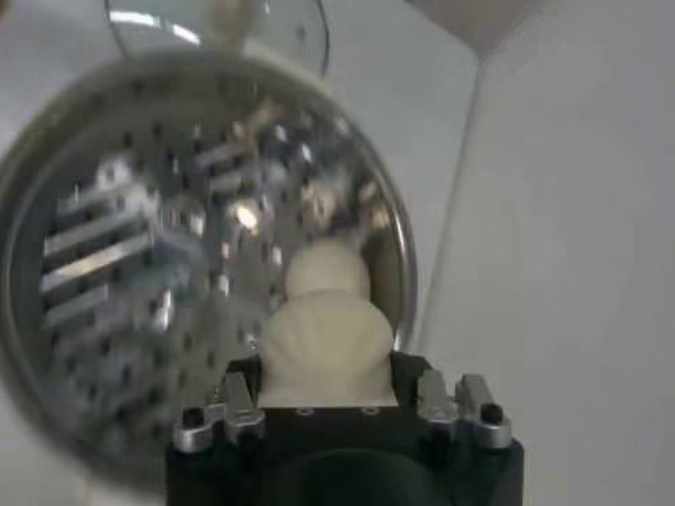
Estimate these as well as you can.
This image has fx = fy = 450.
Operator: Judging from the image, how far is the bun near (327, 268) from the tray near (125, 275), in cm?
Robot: 15.5cm
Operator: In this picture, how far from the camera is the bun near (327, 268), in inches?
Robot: 14.4in
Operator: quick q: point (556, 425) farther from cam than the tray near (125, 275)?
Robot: yes
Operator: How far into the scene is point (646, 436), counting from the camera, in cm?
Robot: 38.9cm
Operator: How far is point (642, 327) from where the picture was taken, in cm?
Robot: 42.2cm
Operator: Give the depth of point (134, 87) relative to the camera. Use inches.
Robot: 12.2in
